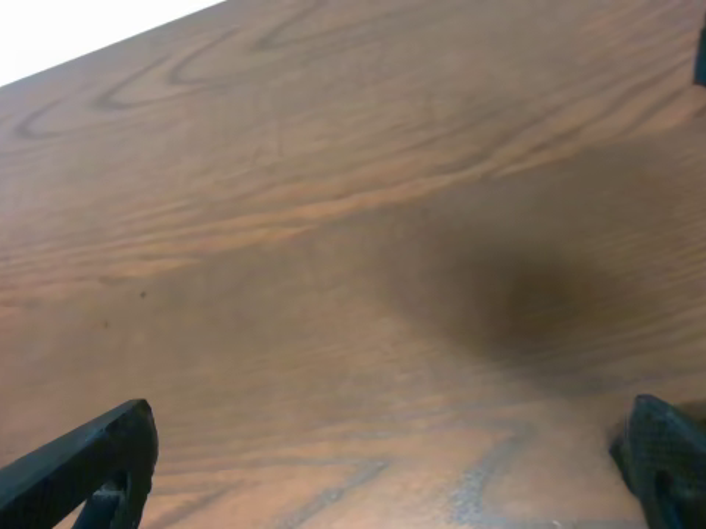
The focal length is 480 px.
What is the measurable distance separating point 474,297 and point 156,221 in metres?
0.290

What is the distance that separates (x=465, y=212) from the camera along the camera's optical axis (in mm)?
341

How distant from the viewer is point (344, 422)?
30.5 centimetres

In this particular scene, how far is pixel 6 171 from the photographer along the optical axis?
548mm

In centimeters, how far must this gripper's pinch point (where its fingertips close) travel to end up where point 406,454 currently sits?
20.7

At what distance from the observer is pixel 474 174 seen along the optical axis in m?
0.352

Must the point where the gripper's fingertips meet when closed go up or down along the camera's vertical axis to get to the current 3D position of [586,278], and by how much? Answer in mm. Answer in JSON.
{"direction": "up", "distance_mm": 26}

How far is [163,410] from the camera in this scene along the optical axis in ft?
1.153

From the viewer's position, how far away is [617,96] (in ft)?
1.119

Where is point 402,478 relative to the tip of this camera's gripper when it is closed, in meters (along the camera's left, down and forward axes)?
(-0.023, 0.092, 0.185)

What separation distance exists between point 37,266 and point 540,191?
0.448 metres

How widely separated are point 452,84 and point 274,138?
163 millimetres

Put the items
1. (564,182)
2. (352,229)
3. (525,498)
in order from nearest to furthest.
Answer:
(525,498) < (564,182) < (352,229)

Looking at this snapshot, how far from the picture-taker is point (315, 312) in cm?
34.6

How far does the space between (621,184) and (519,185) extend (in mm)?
67

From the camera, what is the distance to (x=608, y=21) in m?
0.372

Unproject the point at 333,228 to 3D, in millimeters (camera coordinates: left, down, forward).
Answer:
(15, -28, 372)

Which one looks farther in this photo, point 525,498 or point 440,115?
point 440,115

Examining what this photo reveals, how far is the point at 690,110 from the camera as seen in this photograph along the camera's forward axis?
12.47 inches

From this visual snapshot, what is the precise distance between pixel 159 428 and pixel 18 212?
1.016ft

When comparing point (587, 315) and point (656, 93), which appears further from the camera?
point (656, 93)

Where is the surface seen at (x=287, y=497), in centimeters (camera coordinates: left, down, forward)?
(4.0, 14.4, 29.7)

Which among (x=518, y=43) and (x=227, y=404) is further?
(x=518, y=43)

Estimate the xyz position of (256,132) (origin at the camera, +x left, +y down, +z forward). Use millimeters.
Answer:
(88, -121, 445)

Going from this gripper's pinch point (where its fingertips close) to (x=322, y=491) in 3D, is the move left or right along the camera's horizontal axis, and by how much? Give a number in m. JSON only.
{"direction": "left", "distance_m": 0.025}

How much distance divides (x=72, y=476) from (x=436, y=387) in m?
0.244

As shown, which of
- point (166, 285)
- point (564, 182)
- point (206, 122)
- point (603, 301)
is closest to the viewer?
point (603, 301)
